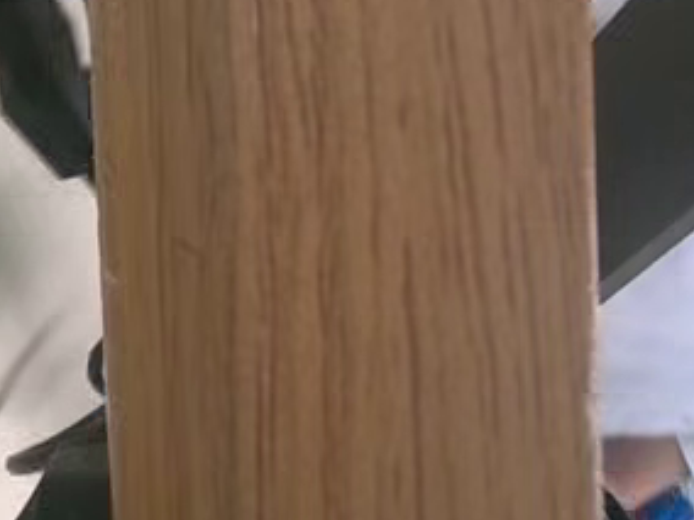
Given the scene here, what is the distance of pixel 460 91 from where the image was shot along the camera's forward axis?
5.8 cm

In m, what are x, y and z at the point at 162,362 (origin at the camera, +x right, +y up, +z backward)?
(-0.011, -0.006, -0.056)

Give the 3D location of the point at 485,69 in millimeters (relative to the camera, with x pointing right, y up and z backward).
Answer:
(8, 11, -58)

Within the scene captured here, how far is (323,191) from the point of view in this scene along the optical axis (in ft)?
0.183

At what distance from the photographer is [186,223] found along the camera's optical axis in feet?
0.182

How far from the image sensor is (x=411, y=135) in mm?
57

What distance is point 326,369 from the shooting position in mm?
55

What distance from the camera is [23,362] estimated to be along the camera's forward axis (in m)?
0.336

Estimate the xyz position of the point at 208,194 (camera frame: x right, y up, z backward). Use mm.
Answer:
(-8, 4, -55)

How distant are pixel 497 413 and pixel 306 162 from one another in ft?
0.059

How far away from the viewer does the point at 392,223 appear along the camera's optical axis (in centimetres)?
5.6

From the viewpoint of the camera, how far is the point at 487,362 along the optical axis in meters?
0.056

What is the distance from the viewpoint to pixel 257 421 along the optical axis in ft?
0.177
